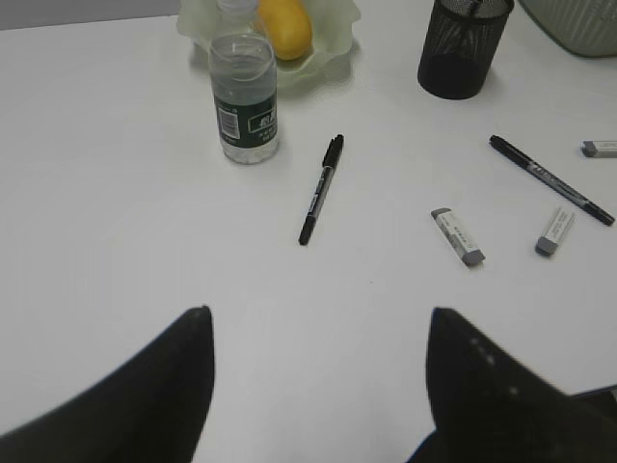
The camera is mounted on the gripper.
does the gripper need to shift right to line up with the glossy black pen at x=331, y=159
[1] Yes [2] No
1
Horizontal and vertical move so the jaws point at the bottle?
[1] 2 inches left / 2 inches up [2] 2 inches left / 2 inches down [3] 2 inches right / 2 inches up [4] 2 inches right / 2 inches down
1
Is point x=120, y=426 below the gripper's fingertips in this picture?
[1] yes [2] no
1
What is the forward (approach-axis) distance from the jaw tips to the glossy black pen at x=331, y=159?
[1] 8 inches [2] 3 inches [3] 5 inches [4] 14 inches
4
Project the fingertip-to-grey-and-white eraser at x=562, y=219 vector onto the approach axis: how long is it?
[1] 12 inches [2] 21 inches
1
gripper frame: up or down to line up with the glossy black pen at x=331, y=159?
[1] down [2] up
1
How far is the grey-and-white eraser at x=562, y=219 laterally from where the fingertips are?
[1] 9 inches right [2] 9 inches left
1
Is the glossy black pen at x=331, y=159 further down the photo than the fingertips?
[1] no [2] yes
1
